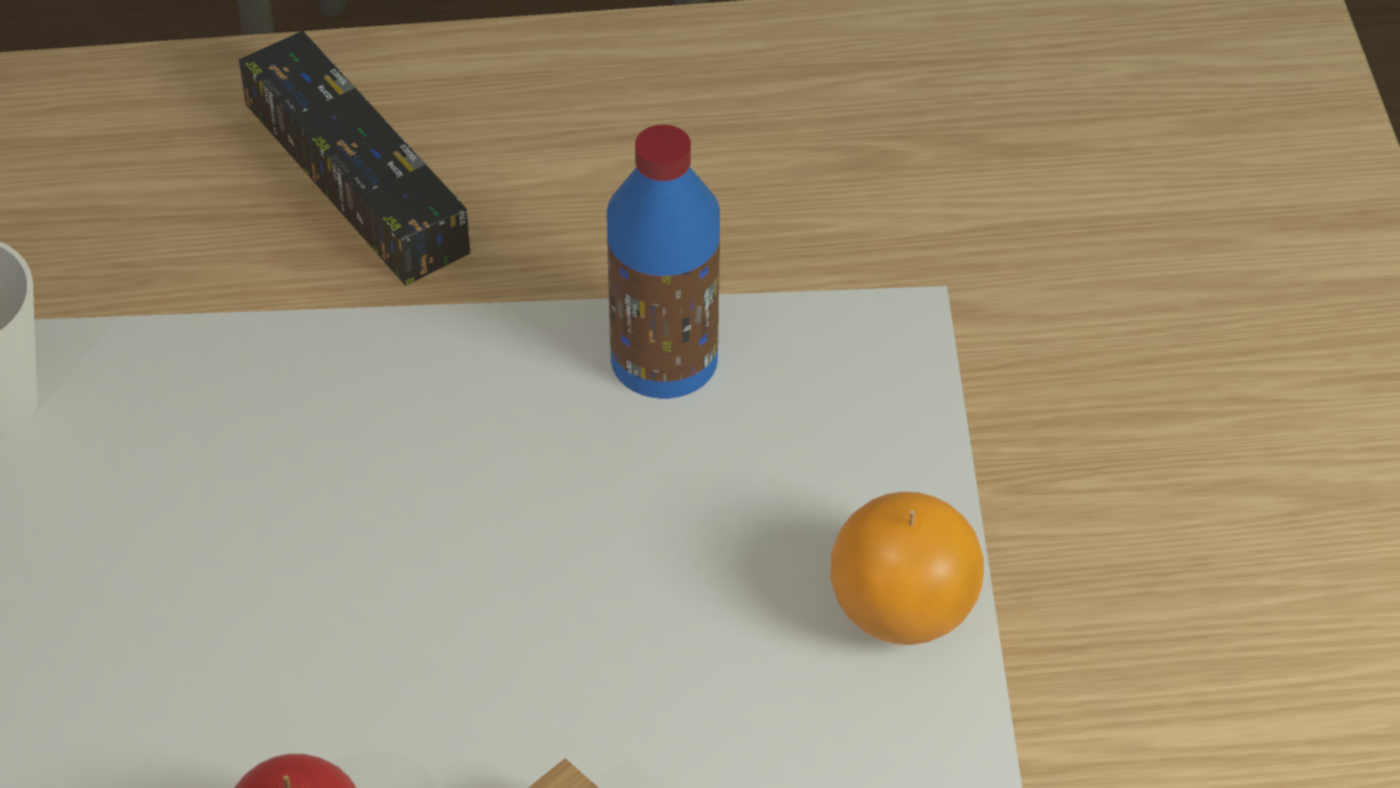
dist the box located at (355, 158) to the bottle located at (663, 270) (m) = 0.25
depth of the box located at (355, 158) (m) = 1.72
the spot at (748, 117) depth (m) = 1.80
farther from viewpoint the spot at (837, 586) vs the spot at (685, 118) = spot at (685, 118)
